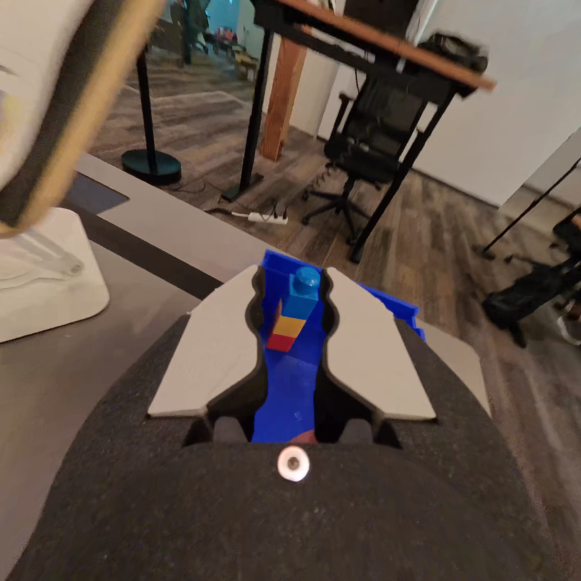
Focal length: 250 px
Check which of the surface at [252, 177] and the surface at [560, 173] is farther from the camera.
surface at [560, 173]
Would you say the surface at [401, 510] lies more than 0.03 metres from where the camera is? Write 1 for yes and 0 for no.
1
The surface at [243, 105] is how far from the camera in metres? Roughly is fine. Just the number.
3.6
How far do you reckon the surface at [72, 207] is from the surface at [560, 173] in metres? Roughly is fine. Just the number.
5.2
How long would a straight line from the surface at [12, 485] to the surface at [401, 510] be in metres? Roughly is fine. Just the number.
0.3
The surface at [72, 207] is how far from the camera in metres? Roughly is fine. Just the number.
0.4
